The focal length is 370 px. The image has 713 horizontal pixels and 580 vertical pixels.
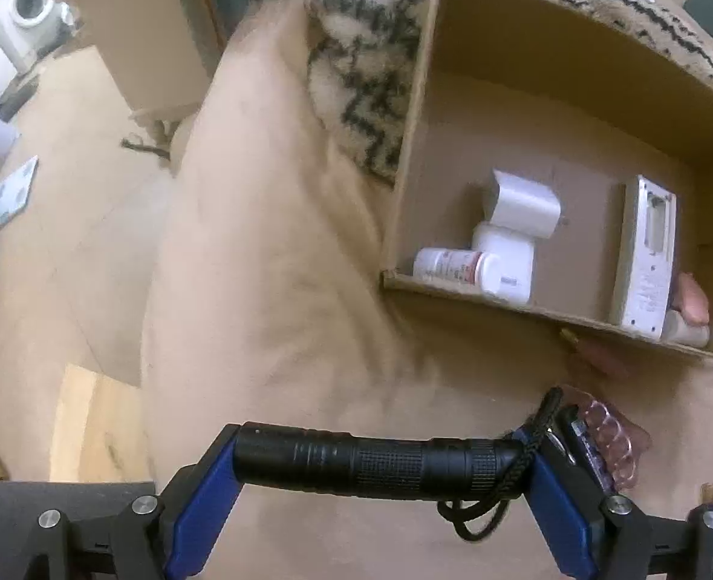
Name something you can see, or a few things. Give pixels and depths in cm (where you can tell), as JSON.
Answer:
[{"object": "washing machine", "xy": [32, 0]}, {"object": "black flashlight", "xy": [374, 460], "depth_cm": 8.9}, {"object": "white remote", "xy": [646, 258], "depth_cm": 21.3}, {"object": "patterned fleece blanket", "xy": [367, 76], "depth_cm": 25.0}, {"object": "pill bottle", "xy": [448, 266], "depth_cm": 20.7}, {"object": "cardboard box", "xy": [566, 94], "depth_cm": 22.9}]

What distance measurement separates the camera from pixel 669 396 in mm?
204

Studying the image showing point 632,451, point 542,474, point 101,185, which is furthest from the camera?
point 101,185

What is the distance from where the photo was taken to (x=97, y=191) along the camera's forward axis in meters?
0.870

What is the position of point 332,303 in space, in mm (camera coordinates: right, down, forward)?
(-15, 8, 230)

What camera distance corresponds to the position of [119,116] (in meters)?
0.986

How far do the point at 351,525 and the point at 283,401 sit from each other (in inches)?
3.26

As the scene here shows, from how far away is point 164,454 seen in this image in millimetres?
196

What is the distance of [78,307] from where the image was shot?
74.2 centimetres

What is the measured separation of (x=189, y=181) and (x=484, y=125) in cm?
23.9

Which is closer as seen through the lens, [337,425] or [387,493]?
[387,493]

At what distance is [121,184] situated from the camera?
871 mm

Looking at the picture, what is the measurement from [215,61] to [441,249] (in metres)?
0.453

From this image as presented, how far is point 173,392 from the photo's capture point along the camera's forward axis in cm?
21.0

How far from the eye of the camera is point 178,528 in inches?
2.30

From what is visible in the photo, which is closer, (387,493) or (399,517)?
(387,493)

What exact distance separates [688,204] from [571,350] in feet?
0.652

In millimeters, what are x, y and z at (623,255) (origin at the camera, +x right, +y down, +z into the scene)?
(197, -31, 225)
